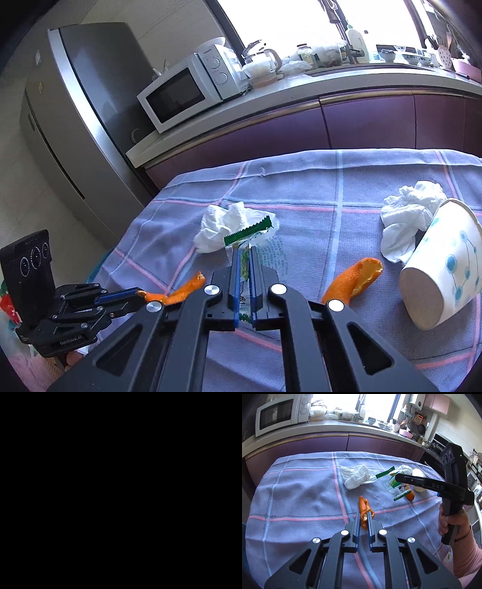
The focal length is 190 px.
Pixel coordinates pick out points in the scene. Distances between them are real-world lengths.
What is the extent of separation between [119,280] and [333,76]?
2.301ft

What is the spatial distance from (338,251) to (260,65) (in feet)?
2.550

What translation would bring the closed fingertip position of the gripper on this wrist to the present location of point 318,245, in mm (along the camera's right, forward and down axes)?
(72, 36, -2)

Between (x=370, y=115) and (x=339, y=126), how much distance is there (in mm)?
111

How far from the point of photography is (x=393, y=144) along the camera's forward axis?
0.420 metres

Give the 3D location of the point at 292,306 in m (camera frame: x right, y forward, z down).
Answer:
(0.019, 0.064, 0.038)

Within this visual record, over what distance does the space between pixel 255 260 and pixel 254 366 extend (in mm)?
93

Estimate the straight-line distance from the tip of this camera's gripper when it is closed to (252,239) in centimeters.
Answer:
2.1

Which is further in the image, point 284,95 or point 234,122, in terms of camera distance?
point 234,122

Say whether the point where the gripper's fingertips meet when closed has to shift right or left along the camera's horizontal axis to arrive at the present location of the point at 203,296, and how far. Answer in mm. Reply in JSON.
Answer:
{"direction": "left", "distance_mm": 18}

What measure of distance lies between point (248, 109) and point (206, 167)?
0.854 feet

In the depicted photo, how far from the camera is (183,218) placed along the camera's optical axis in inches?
11.71

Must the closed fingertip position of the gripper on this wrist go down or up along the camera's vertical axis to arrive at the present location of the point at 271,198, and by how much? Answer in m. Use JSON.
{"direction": "up", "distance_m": 0.049}

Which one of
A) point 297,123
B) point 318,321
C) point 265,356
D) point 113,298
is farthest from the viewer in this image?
point 297,123

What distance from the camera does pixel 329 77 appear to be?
38.9cm

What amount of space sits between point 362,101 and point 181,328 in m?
0.592

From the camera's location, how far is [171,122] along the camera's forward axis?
2.447 feet

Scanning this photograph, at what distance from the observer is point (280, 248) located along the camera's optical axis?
182mm

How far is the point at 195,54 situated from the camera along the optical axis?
1.663 feet

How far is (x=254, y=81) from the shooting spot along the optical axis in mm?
666

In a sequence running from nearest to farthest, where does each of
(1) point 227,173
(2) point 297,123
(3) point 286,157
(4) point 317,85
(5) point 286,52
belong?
1. (3) point 286,157
2. (1) point 227,173
3. (4) point 317,85
4. (2) point 297,123
5. (5) point 286,52

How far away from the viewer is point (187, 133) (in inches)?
22.34

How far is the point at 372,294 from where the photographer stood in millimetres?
107

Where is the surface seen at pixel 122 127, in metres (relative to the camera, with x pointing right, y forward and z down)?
(-0.546, 0.656, -0.372)

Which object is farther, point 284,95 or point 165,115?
point 165,115

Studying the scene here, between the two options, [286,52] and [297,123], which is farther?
[286,52]

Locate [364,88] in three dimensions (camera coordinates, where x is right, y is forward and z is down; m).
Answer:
(0.345, 0.352, -0.338)
